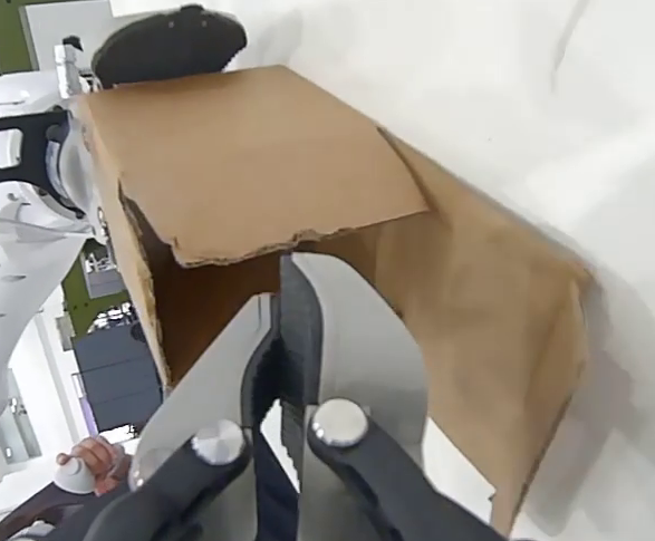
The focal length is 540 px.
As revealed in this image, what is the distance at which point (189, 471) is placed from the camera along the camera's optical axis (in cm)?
7.9

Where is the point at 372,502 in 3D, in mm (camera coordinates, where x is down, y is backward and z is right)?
(32, -73, 6)

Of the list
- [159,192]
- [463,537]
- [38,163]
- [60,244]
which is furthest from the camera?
[60,244]

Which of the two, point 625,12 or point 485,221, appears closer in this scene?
point 625,12

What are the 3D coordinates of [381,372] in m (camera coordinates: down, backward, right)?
(0.018, -0.094, 0.009)

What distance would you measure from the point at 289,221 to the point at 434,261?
0.04 m

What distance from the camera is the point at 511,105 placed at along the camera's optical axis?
0.11m

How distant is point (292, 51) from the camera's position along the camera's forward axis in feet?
0.68

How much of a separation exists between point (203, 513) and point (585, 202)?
3.46 inches

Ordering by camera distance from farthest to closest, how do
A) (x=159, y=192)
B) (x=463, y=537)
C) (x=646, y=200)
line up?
(x=159, y=192)
(x=646, y=200)
(x=463, y=537)

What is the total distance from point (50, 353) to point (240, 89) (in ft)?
19.25

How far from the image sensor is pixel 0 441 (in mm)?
5382

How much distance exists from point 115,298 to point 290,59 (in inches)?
41.76

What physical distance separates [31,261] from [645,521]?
0.41 m

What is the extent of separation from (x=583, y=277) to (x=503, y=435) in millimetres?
48

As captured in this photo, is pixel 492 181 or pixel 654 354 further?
pixel 492 181

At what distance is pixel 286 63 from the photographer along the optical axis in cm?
21.7

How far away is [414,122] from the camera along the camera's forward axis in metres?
0.15

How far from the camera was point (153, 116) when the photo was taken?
0.18 m

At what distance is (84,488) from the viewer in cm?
82.8

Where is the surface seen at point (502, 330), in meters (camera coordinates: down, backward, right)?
(0.014, -0.124, 0.040)

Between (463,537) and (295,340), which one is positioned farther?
(295,340)

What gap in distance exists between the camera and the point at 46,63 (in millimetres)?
927
